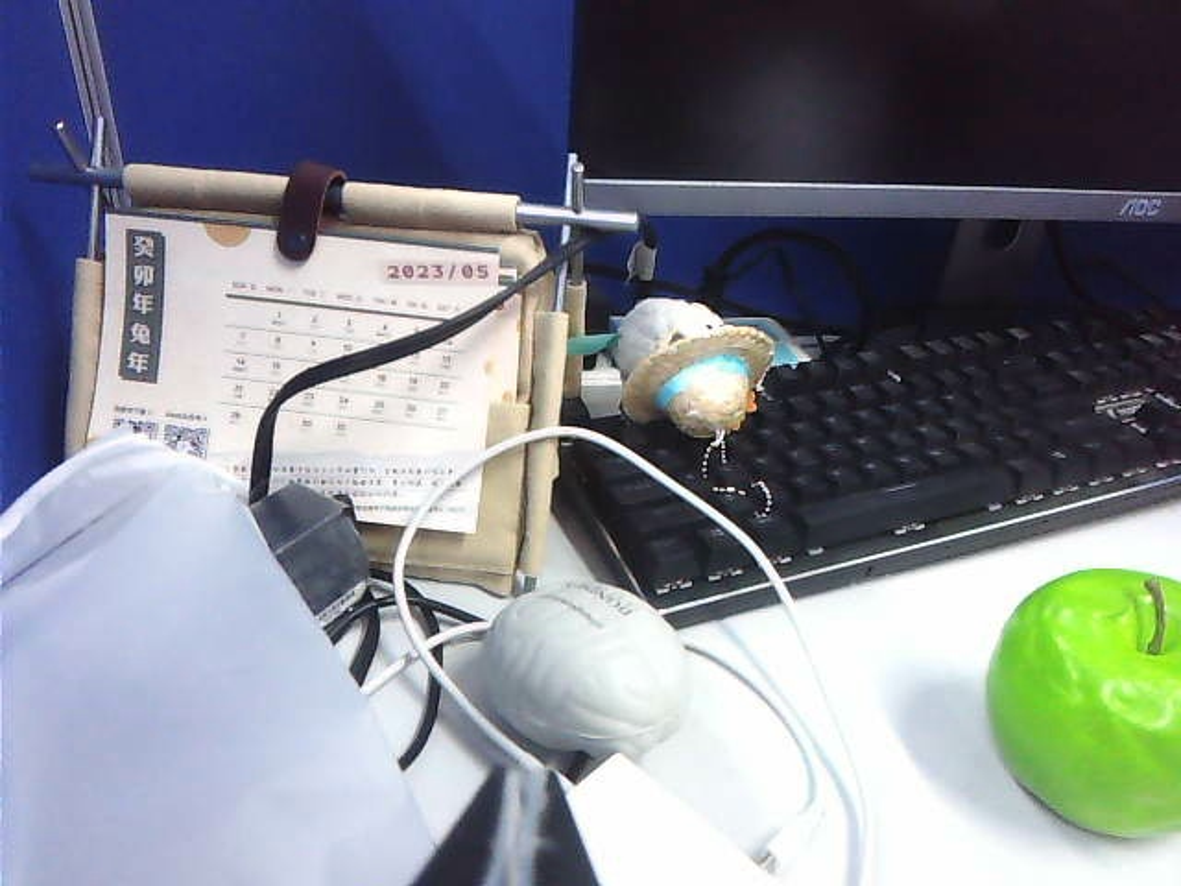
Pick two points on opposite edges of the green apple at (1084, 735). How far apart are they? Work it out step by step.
True size ≈ 7.9 cm
Endpoints: (1084, 571), (1084, 826)
Size in pixels = 826 - 571 = 255 px
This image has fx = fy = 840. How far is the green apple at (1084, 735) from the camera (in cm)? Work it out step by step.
Depth = focal length * true size / size in pixels = 840 * 7.9 / 255 = 26.0 cm
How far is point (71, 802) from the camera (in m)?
0.20
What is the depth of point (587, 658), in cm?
25.8
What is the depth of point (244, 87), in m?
0.47
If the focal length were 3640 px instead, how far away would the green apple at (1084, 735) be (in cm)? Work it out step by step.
Depth = focal length * true size / size in pixels = 3640 * 7.9 / 255 = 112.8 cm
